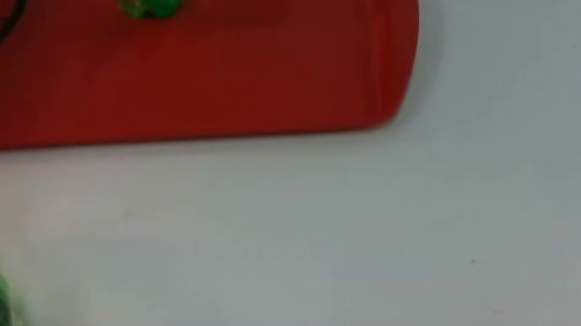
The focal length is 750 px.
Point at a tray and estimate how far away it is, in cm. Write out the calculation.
Position in the image: (256, 63)
Endpoints: (3, 42), (420, 18)
Apparent size = sqrt((420 - 3)^2 + (42 - 18)^2) = 418 px
Physical size ≈ 32.9 cm
Distance = focal length * physical size / apparent size = 750 * 32.9 / 418 = 59.0 cm
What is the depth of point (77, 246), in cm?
47.6
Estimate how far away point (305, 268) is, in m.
0.460
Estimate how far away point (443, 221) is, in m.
0.480
